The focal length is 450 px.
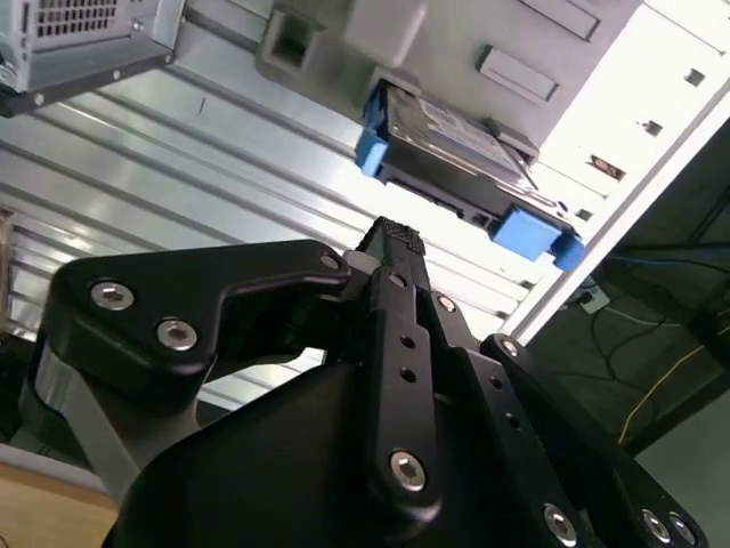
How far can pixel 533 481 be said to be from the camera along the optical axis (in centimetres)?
7.4

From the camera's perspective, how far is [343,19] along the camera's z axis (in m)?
0.305

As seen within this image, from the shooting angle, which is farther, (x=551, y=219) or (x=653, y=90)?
(x=653, y=90)

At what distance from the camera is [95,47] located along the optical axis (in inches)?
9.54

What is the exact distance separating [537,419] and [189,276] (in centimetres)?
8.5

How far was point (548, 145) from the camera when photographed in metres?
0.350

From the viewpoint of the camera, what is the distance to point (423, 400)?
0.268 ft

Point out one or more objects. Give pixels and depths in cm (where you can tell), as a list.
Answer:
- fixture (548, 45): 30.3 cm
- disk (457, 138)

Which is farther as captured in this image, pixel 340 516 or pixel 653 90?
pixel 653 90

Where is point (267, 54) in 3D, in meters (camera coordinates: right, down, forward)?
(-0.060, -0.136, 0.283)

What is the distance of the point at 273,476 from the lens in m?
0.064

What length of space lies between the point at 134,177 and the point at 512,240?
1.037 feet

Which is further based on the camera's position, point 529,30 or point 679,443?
point 679,443

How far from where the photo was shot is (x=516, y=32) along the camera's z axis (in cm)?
30.0

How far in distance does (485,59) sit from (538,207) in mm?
143

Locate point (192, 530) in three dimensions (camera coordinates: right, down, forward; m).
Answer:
(-0.020, 0.031, 0.053)

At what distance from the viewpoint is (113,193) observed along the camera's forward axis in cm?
38.6

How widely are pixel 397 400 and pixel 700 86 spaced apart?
0.375 meters
